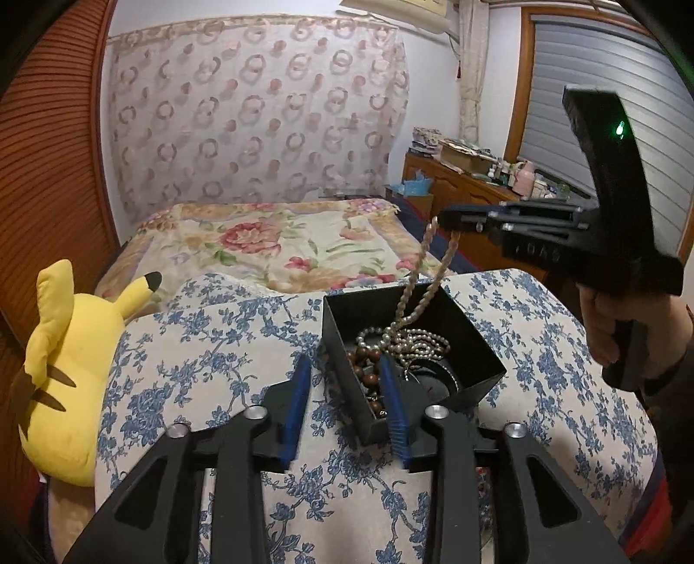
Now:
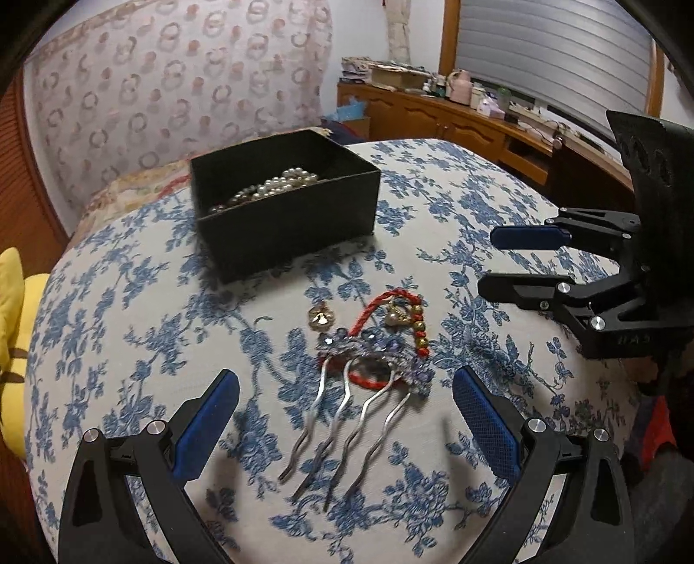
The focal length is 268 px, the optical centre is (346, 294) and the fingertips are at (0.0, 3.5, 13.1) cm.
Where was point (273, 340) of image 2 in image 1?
[407, 500]
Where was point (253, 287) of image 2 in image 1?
[389, 452]
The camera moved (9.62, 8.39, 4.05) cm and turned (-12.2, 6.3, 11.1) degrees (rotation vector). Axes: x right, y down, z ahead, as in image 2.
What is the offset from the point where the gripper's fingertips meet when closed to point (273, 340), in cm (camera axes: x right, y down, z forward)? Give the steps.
In image 1: (407, 500)
Lens distortion: too large to triangulate
Estimated depth ~ 15.0 cm
Right of the camera ~ -4.2 cm
Down from the camera ~ 2.7 cm
Offset = (right, down, depth) - fingertips = (-4.2, 2.7, 15.0) - (0.0, 3.5, 13.1) = (-4.2, -0.8, 1.9) cm
Between the fingers? no
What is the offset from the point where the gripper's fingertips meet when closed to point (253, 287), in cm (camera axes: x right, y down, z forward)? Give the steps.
In image 1: (389, 452)
Lens distortion: too large to triangulate
Estimated depth ~ 17.5 cm
Right of the camera ~ -6.3 cm
Down from the camera ~ -0.5 cm
Offset = (right, down, depth) - fingertips = (-6.3, -0.5, 17.5) - (0.0, 3.5, 13.1) = (-6.3, -4.0, 4.4) cm
Between the fingers? no
